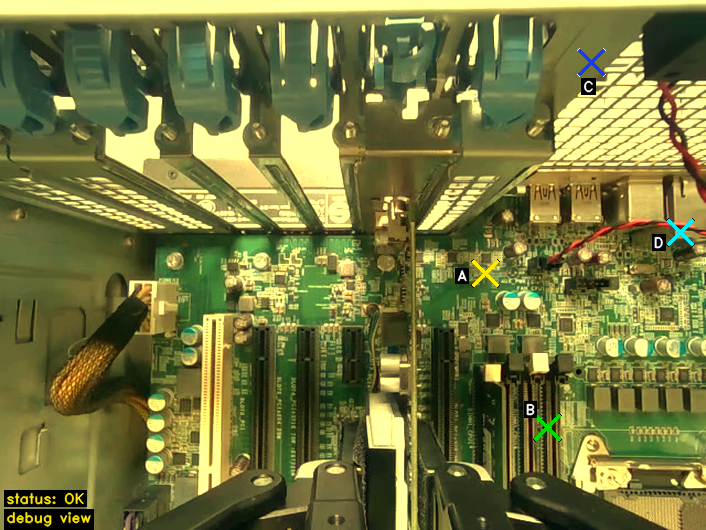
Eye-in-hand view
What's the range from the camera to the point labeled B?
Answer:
0.194 m
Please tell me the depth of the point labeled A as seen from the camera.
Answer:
0.203 m
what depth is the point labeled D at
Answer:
0.173 m
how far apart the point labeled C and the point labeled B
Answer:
0.160 m
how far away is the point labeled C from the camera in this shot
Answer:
0.088 m
